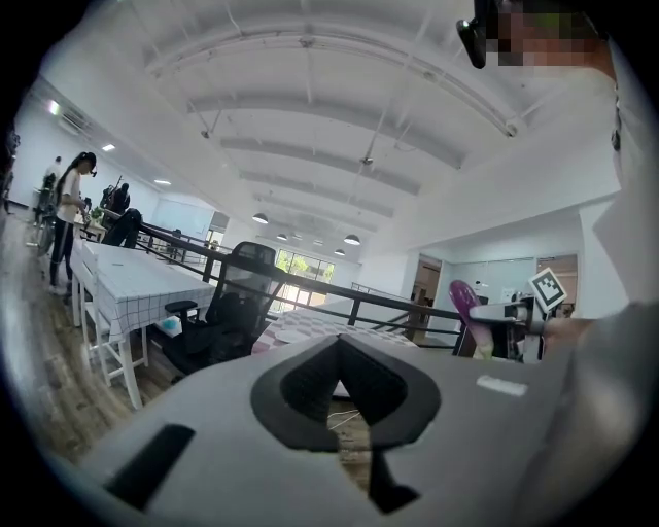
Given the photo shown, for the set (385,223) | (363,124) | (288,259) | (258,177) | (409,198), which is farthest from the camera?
(288,259)

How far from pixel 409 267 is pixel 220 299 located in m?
4.30

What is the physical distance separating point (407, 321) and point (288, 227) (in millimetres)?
5257

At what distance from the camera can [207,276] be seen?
1210 mm

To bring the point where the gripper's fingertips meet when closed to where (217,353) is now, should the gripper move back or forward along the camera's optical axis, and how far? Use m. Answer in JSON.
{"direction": "forward", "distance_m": 0.487}

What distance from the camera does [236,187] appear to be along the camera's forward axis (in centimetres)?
454.1

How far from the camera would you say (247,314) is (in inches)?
39.11

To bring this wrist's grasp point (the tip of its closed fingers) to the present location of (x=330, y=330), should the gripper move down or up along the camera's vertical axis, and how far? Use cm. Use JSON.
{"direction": "down", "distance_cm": 41.9}

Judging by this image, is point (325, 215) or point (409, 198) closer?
point (409, 198)

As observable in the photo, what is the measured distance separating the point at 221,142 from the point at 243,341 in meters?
5.08

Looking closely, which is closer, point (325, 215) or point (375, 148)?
point (375, 148)

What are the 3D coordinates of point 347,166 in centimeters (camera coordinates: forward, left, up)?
(342.6, -32.6, 233.5)

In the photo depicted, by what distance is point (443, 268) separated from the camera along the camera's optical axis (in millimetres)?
4167

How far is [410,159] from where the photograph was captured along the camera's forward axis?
8.755ft

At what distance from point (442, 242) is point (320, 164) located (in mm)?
3373

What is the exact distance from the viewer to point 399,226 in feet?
15.33

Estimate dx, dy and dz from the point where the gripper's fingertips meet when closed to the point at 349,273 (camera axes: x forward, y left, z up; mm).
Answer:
(5873, -594, -380)

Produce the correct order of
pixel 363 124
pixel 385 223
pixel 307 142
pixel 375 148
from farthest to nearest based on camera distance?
pixel 385 223 > pixel 307 142 > pixel 375 148 > pixel 363 124

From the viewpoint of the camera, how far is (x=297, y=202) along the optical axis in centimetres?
543.4

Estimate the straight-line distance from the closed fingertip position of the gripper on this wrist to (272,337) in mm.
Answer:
727

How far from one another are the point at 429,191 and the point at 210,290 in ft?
14.76

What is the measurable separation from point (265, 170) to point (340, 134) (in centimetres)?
283.0

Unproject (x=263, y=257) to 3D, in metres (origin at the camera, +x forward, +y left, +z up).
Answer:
(1.110, 0.533, 0.032)

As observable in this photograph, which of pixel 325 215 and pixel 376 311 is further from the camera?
pixel 325 215

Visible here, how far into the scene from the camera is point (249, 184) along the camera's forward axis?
483.7 centimetres

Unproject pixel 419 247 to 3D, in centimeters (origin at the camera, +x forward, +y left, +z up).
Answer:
(376.0, -223.1, 38.2)

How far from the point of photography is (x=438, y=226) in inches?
118.91
